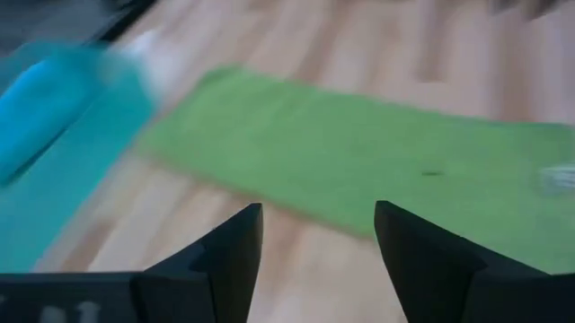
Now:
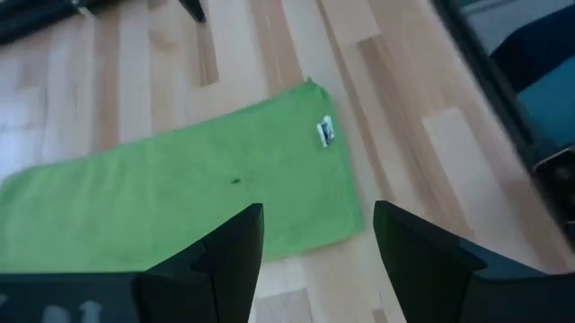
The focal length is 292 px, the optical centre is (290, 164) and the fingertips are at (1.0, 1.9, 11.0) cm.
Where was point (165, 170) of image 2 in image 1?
[355, 128]
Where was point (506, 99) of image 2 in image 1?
out of view
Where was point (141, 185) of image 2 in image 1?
[327, 128]
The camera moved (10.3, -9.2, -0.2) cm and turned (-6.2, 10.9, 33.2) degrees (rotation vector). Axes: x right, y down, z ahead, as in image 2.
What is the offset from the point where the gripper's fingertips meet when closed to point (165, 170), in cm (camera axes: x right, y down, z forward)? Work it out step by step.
In image 1: (355, 128)
Lens distortion: small
With the camera's turn undone = (355, 128) rotated by (6.2, -10.9, -33.2) degrees = (263, 83)
Shift in x = 263 - 165 = 98 px
Pixels from centre = 263 - 290 = -27 px
Depth = (focal length * move right - pixels from centre * move ahead) / shift = (292 * 10.3 - (-27) * (-0.2)) / 98 = (3007.6 - 5.4) / 98 = 3002.2 / 98 = 30.6 cm
Right of the camera = (x - centre x) * depth / focal length = (165 - 290) * 30.6 / 292 = -13.1 cm
Down from the camera = (y - centre y) * depth / focal length = (170 - 164) * 30.6 / 292 = 0.6 cm
Offset = (right, down, depth) - fingertips = (-13.1, 0.6, 30.6) - (1.0, 1.9, 11.0) = (-14.1, -1.3, 19.6) cm
Would closing now pinch that exact spot? no
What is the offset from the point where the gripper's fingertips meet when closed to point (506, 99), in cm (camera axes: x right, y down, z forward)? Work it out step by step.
In image 1: out of view, so can't triangulate
Estimated depth ≈ 24.7 cm
Right of the camera ≈ 18.6 cm
Down from the camera ≈ -5.6 cm
Offset = (right, down, depth) - fingertips = (18.6, -5.6, 24.7) - (1.0, 1.9, 11.0) = (17.6, -7.5, 13.7) cm
Would closing now pinch that exact spot? no
